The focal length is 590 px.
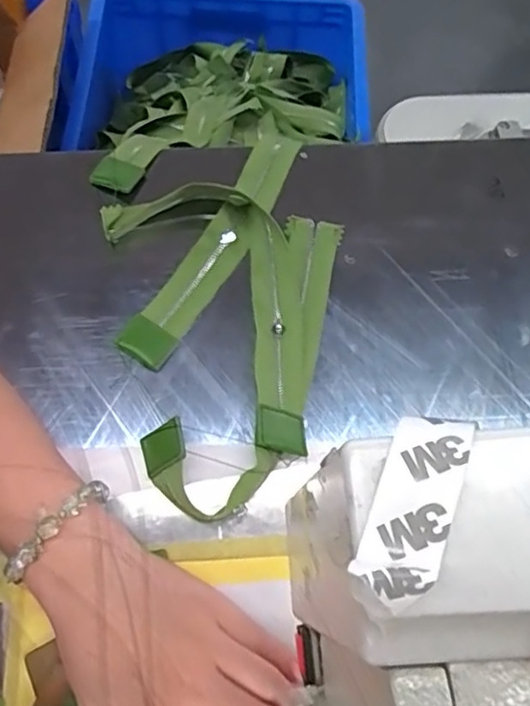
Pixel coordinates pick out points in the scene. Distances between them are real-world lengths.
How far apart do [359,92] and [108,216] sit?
462 millimetres

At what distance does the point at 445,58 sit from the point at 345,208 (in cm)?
169.0

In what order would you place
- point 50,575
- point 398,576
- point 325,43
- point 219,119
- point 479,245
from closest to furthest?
point 398,576, point 50,575, point 479,245, point 219,119, point 325,43

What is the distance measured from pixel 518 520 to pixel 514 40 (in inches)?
83.69

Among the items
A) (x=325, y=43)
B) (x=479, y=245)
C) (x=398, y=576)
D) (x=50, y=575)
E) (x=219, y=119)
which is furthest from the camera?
(x=325, y=43)

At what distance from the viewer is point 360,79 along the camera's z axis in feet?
2.396

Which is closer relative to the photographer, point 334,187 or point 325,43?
point 334,187

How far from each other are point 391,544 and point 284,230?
1.077ft

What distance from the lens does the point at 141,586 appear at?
0.308 m

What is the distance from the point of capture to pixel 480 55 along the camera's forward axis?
1827mm

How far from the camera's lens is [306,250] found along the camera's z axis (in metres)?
0.419

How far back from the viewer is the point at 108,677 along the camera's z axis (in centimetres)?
29.5

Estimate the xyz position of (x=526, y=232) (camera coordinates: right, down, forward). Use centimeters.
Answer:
(19.0, -8.9, 43.6)

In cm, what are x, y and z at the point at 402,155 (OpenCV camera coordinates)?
(10.6, -15.4, 45.2)

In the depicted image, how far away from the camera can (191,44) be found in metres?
0.784

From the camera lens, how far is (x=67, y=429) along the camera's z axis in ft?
1.228

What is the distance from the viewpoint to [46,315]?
39.5 cm

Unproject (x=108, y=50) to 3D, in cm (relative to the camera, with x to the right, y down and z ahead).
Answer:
(-21.5, -41.6, 76.4)

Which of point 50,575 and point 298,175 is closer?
point 50,575

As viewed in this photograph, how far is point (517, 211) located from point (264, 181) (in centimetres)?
18.9

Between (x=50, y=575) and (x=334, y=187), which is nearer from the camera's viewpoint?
(x=50, y=575)

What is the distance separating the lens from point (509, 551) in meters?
0.122

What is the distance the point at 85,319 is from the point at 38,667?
7.98 inches
